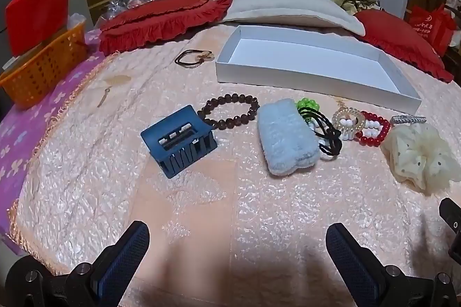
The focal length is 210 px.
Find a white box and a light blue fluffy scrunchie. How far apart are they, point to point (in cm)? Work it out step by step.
White box: at (292, 58), depth ≈ 34.9 cm
Light blue fluffy scrunchie: at (291, 144), depth ≈ 17.8 cm
Offset in the image plane ≈ 19.1 cm
Depth offset = 34.9 − 17.8 = 17.1 cm
Distance = √(offset in the image plane² + depth offset²) = √(19.1² + 17.1²) = 25.6 cm
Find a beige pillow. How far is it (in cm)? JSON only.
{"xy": [263, 3], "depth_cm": 43.5}
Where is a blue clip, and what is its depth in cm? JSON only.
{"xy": [179, 139], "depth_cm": 20.8}
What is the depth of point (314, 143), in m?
0.176
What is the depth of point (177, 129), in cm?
21.2
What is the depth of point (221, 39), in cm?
41.1
